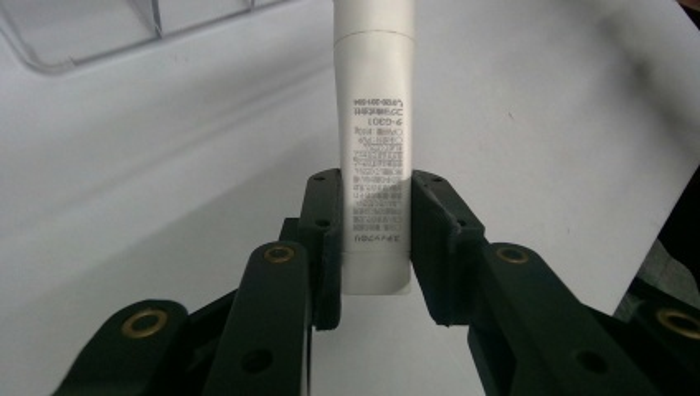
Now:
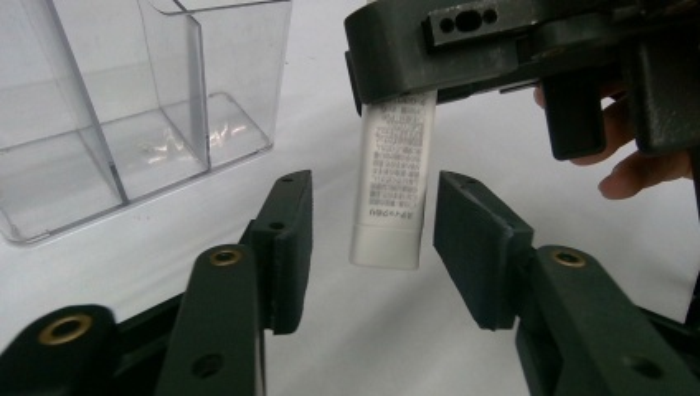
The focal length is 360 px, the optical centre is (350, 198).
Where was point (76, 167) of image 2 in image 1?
out of view
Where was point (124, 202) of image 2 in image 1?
[157, 35]
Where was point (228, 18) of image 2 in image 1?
out of view
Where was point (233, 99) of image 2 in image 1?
out of view
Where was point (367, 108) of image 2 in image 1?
moved
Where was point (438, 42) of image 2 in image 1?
moved
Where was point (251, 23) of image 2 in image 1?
out of view
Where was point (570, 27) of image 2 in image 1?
moved
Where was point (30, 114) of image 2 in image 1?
out of view
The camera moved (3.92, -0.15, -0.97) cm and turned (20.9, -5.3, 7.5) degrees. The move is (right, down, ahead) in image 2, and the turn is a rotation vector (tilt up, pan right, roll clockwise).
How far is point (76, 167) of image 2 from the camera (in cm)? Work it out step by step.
Same point in image 1: out of view, so can't triangulate
Estimated depth ≈ 13.4 cm
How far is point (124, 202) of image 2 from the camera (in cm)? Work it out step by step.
Same point in image 1: (157, 35)
Lens distortion: small
Corrected for the turn = (157, 35) rotated by (-20.9, 5.3, -7.5) degrees = (201, 200)
Shift in x = 201 − 124 = 77 px
Pixels from centre = 201 − 350 = -149 px
Depth = (focal length × move right − pixels from centre × move ahead) / shift = (360 × 3.92 − (-149) × (-0.97)) / 77 = (1411.2 − 144.53) / 77 = 1266.67 / 77 = 16.5 cm
